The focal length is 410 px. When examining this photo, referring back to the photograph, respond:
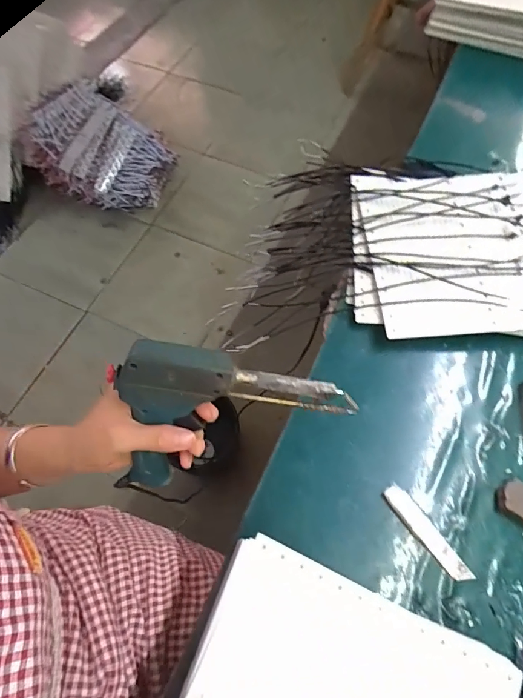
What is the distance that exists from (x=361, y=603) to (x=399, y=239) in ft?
1.33

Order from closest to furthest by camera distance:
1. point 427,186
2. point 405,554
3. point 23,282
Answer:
point 405,554 < point 427,186 < point 23,282

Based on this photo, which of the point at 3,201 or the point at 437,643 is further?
the point at 3,201

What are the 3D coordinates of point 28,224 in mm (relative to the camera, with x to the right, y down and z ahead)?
(-950, -506, 1667)

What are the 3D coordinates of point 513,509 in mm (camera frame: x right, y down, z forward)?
(249, 159, 404)

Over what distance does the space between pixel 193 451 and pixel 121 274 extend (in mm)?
1285

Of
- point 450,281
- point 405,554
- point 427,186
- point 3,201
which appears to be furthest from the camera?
point 3,201

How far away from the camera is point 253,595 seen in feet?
1.16

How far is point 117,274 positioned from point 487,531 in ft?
4.58

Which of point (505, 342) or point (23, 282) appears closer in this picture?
point (505, 342)

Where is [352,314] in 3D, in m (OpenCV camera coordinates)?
(0.112, -0.042, 0.504)

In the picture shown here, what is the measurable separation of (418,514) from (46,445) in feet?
1.20

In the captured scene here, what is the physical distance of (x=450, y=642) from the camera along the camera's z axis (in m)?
0.34

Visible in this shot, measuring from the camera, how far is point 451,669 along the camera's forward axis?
1.079 feet

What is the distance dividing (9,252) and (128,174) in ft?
1.85

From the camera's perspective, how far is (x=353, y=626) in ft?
1.12

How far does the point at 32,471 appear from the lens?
0.38 meters

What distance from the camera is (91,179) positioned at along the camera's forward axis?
1549 mm

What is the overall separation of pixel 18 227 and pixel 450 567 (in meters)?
1.87

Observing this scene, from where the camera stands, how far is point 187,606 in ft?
1.53

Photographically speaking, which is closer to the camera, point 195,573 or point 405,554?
point 405,554

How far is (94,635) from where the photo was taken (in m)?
0.41

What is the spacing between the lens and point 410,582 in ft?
1.28
